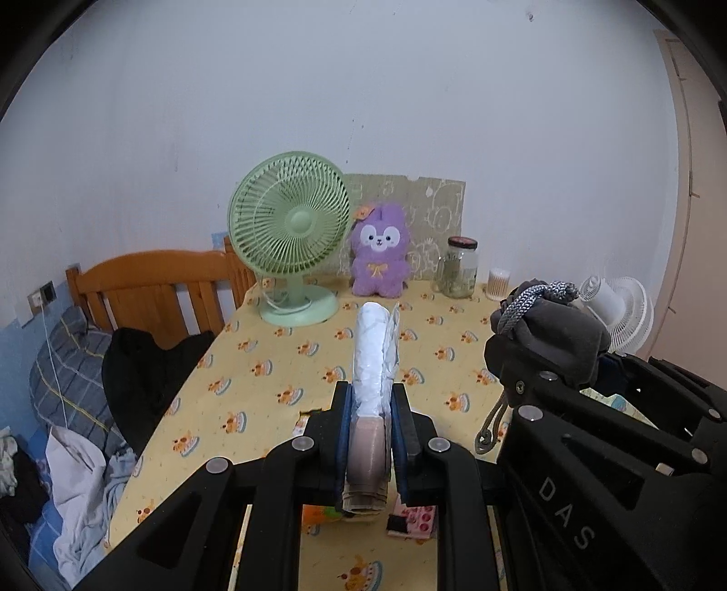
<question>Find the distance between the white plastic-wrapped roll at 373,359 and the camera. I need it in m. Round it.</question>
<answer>0.12 m.</answer>
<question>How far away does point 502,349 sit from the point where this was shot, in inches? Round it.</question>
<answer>It's about 5 in away.</answer>
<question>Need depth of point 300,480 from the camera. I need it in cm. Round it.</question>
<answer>Close to 6 cm.</answer>
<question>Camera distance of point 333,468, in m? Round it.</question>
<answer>Somewhere near 0.07 m.</answer>
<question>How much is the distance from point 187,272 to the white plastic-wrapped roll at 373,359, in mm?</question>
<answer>Estimated: 801 mm.</answer>
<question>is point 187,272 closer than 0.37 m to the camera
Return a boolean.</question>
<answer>false</answer>
